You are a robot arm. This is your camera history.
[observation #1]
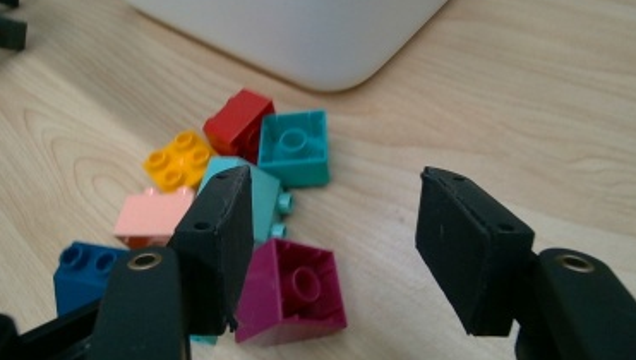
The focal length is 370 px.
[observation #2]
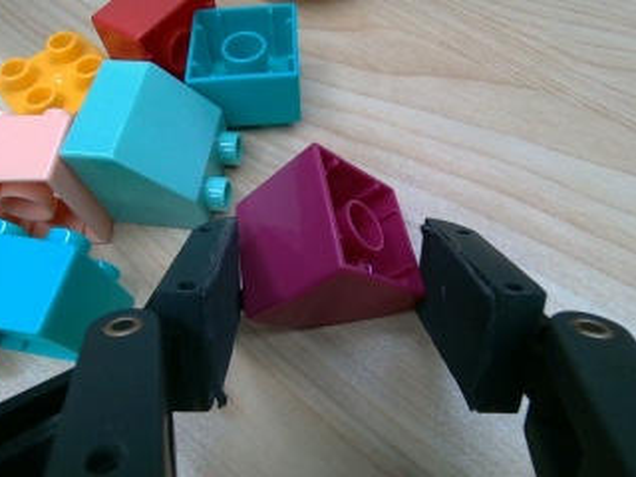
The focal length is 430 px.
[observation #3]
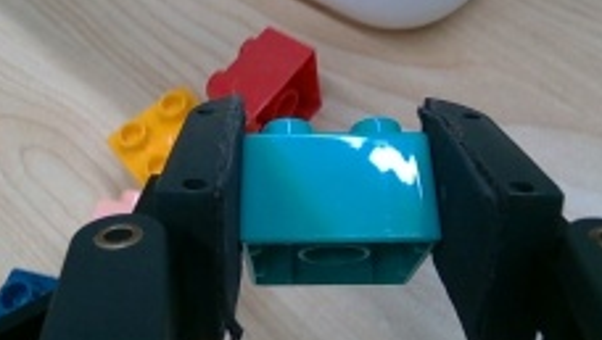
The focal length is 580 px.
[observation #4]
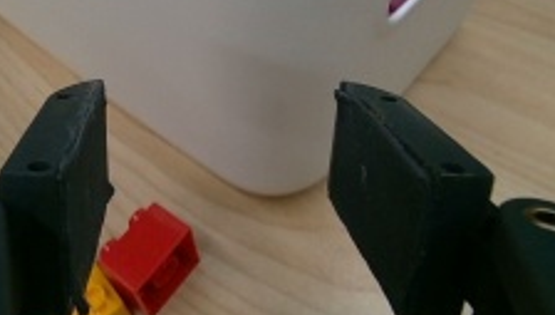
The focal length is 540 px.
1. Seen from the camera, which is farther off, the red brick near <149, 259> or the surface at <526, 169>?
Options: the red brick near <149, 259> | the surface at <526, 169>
the surface at <526, 169>
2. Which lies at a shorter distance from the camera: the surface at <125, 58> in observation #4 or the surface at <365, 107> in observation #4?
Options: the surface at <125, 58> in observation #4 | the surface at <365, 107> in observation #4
the surface at <365, 107> in observation #4
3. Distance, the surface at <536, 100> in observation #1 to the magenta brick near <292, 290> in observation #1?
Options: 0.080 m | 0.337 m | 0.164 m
0.164 m
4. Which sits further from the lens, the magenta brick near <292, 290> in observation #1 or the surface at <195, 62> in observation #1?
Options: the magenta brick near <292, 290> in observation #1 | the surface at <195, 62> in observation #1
the surface at <195, 62> in observation #1
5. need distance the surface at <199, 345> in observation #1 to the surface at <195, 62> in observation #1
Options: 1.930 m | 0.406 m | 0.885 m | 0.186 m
0.186 m
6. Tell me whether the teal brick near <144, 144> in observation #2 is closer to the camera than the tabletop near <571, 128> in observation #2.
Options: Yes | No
Yes
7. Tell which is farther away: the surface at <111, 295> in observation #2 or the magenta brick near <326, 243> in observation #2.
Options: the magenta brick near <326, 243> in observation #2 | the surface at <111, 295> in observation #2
the surface at <111, 295> in observation #2
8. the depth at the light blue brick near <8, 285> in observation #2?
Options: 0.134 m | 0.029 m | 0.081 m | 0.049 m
0.081 m
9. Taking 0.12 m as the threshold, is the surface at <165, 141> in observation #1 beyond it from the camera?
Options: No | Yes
Yes
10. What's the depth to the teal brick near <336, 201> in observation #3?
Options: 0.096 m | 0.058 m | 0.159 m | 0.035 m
0.096 m
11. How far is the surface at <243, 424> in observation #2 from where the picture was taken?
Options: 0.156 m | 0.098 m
0.098 m
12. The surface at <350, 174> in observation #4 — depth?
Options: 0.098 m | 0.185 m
0.098 m
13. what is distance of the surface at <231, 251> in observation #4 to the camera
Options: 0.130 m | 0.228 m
0.228 m
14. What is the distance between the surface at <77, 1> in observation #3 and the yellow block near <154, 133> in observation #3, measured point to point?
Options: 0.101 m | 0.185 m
0.101 m
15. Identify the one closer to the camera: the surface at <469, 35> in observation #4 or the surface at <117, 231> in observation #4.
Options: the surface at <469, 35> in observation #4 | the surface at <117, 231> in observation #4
the surface at <117, 231> in observation #4
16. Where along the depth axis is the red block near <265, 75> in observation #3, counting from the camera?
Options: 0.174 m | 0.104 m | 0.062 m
0.174 m
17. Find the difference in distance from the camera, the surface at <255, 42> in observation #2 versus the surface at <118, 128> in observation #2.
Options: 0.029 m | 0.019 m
0.029 m
